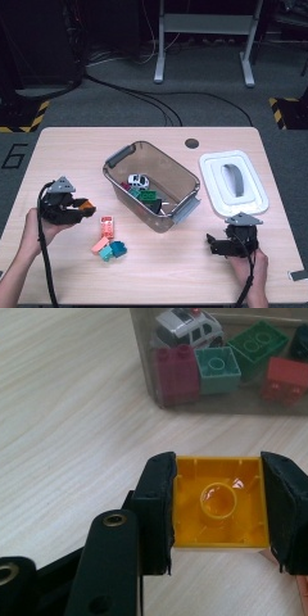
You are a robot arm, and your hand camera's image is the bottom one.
(1) In the real world, how wide is the green brick at pixel (257, 346)?
Solution: 0.030 meters
(2) Can you see whether the orange brick at pixel (217, 503) or the toy car at pixel (189, 326) is farther from the camera?
Solution: the toy car
